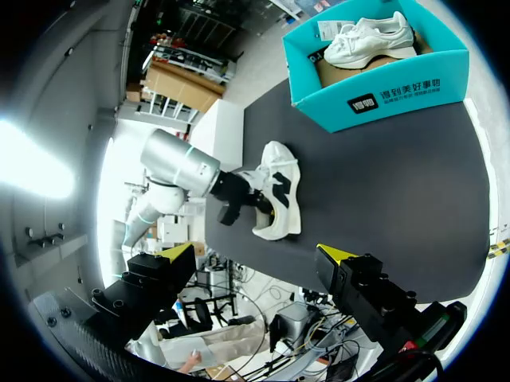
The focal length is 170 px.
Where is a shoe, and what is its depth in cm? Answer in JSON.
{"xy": [275, 178], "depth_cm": 42.8}
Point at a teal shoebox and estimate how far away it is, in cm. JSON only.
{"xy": [343, 99], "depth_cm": 25.1}
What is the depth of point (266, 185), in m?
0.417
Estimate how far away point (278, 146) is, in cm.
46.7
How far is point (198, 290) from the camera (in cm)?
214.1
